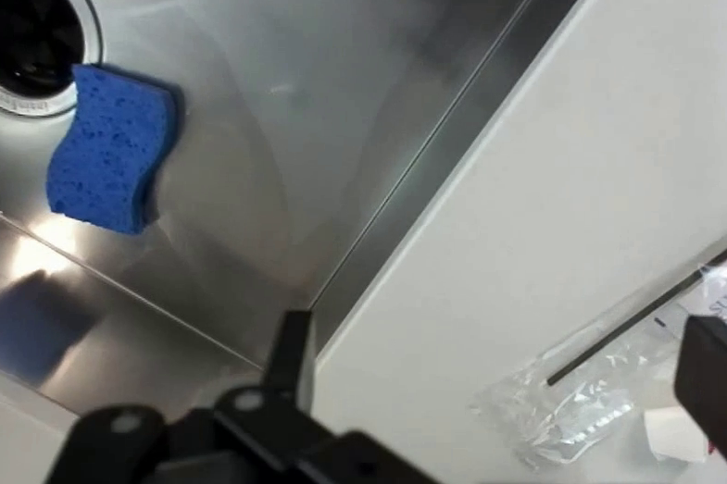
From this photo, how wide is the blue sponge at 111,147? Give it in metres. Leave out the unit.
0.074

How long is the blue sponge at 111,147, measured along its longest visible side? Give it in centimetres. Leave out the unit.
11.7

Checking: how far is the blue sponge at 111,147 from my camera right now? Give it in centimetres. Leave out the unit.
48.7

